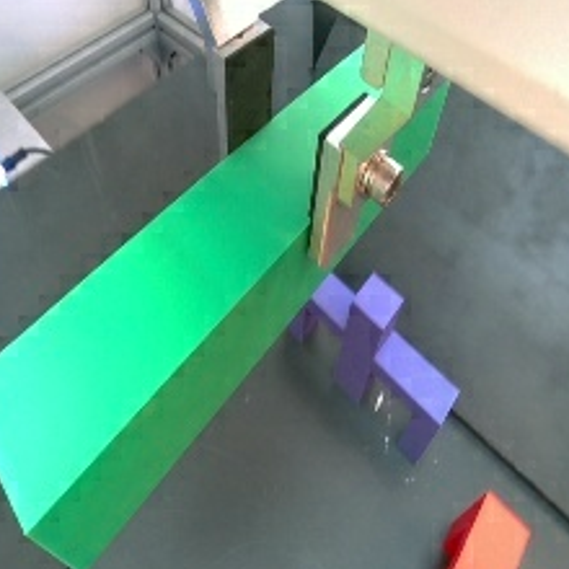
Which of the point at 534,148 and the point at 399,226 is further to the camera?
the point at 399,226

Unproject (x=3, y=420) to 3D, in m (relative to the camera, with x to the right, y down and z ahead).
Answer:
(-0.067, 0.024, 0.092)

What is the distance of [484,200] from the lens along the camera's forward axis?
1.243 ft

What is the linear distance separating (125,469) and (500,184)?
0.373 m

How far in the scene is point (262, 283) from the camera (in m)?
0.121

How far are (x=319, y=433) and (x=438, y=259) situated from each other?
16.9cm

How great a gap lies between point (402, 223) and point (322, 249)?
30.9 centimetres

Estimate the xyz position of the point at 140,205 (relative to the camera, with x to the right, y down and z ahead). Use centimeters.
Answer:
(-12.4, -5.1, 34.0)

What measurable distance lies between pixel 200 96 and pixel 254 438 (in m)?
0.243

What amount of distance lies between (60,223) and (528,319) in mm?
394

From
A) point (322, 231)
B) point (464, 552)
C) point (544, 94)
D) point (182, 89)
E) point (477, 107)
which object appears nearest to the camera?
point (544, 94)

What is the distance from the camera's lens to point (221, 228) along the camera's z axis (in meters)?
0.125

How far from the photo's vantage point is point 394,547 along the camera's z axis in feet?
1.110

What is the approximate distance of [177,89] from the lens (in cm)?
35.4

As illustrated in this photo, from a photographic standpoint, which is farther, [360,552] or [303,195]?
[360,552]

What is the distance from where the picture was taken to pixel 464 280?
15.33 inches

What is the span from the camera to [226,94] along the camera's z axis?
0.431ft

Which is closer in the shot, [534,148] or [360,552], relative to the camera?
[360,552]

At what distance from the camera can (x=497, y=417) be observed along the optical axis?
376 millimetres

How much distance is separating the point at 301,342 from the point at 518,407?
7.85 inches

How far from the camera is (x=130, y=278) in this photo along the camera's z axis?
0.373ft

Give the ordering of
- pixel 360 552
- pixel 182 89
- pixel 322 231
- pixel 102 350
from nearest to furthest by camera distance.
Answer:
pixel 102 350, pixel 322 231, pixel 360 552, pixel 182 89

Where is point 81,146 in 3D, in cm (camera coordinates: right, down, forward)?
(-15.9, -8.1, 30.5)
